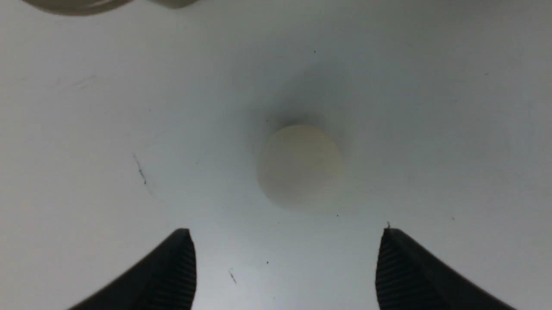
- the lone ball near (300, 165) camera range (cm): 21.2
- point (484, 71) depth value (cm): 21.3
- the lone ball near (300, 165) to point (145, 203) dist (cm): 8.7
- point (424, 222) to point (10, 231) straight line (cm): 22.6
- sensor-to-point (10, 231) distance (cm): 21.6
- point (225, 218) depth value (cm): 21.2
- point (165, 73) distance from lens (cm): 21.9
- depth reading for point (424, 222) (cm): 20.8
